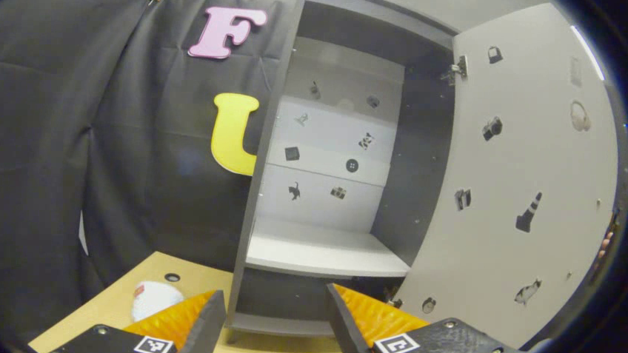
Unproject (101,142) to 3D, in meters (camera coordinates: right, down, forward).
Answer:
(-0.848, -0.158, 0.656)

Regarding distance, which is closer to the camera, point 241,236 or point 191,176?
point 241,236

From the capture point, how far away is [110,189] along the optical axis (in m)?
0.69

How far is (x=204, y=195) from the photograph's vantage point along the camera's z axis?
79.3 centimetres

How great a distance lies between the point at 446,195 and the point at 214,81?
857 millimetres

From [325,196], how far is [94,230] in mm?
988

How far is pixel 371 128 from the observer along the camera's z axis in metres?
0.70

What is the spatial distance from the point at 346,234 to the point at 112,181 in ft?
3.00

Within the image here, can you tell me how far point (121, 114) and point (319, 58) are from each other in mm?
795

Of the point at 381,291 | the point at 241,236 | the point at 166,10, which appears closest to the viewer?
the point at 241,236

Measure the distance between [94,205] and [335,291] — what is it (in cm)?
103.8

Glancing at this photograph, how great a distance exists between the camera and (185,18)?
71.0cm

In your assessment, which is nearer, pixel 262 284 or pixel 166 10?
pixel 262 284

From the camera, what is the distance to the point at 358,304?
4.81 inches

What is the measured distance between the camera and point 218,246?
0.82 m

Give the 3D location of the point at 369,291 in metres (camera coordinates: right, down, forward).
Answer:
(0.171, 0.367, 0.586)

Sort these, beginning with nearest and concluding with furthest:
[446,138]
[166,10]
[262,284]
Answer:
[446,138]
[262,284]
[166,10]

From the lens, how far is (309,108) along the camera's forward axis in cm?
66.5

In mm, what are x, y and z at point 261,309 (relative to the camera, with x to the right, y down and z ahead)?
(-113, 373, 485)

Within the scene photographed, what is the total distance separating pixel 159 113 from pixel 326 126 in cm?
63.6

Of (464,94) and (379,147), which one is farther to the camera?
(379,147)

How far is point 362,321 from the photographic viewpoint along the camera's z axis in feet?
0.34

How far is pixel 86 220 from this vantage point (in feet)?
2.13
